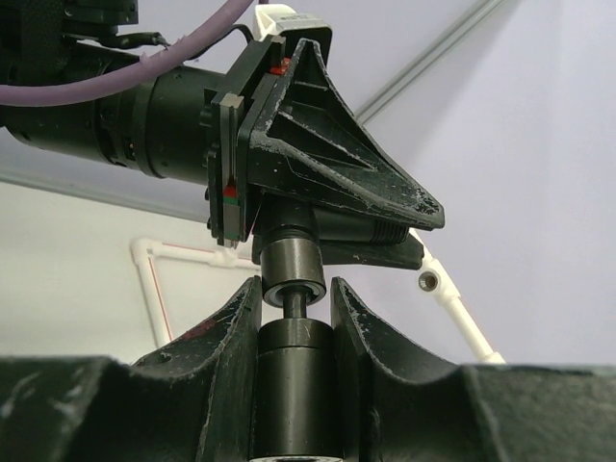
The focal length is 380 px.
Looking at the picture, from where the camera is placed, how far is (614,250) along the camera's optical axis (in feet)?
2.003

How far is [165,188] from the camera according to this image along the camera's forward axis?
82.0 centimetres

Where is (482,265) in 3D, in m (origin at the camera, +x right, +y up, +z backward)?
(0.335, -0.059, -0.719)

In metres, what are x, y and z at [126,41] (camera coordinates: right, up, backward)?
(-0.084, 0.089, -0.173)

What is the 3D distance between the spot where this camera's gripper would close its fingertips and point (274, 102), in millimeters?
73

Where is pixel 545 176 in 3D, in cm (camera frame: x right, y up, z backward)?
(43.1, 10.5, -67.7)

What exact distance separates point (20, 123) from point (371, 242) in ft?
0.565

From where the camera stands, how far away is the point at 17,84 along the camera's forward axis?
0.541 feet

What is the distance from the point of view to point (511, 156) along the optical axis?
28.04 inches

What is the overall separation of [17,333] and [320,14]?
64.8 centimetres

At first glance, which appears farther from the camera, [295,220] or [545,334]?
[545,334]

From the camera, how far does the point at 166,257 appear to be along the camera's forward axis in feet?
2.330

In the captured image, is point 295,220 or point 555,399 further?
point 295,220

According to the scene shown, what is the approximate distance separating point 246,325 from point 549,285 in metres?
0.712

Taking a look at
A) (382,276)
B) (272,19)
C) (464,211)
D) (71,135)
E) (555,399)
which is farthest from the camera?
(382,276)

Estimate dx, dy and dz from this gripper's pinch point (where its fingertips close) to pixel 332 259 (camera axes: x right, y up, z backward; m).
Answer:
(0.015, 0.009, -0.025)

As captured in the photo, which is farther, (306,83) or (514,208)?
(514,208)

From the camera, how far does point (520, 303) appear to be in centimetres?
67.6

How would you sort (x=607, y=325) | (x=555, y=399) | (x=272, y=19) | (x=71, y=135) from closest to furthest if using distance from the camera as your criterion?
1. (x=555, y=399)
2. (x=71, y=135)
3. (x=272, y=19)
4. (x=607, y=325)

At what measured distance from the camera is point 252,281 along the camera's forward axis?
0.134 m

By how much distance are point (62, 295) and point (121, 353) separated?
11.7cm

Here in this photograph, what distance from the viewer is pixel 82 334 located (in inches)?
20.16

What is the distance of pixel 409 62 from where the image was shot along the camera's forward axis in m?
0.823

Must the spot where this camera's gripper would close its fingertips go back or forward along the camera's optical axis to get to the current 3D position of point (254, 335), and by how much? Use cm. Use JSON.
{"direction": "back", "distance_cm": 6.1}

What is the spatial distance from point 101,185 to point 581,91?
0.905 metres

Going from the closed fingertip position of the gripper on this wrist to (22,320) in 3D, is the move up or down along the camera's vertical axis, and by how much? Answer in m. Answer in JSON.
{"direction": "down", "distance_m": 0.088}

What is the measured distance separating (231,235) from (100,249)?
0.540m
